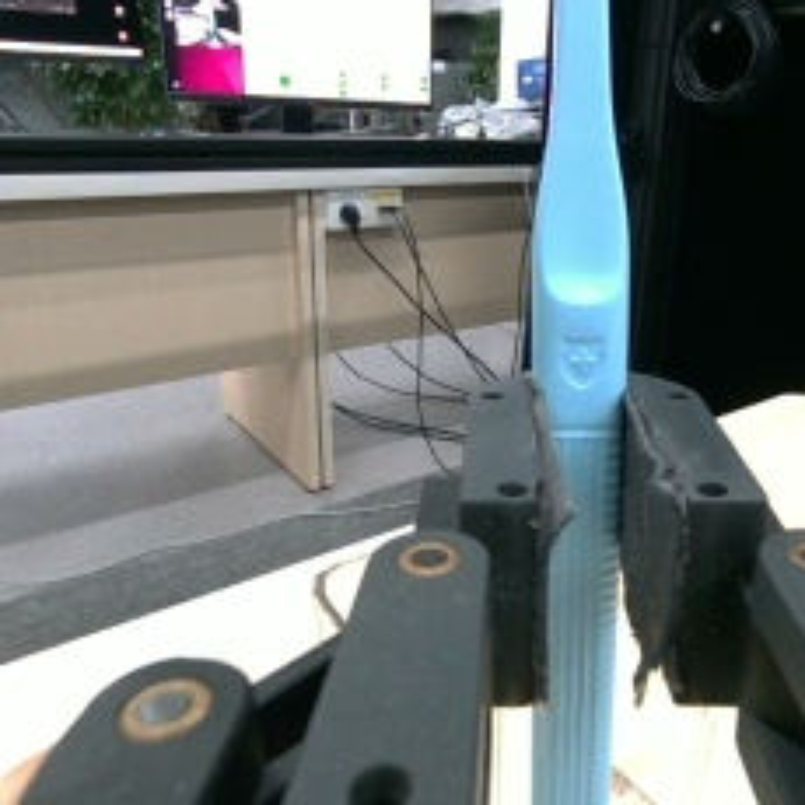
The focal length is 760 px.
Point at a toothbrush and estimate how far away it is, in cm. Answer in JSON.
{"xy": [582, 271], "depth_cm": 9.5}
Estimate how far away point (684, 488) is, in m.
0.08
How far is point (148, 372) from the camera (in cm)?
136.3
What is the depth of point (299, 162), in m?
0.94
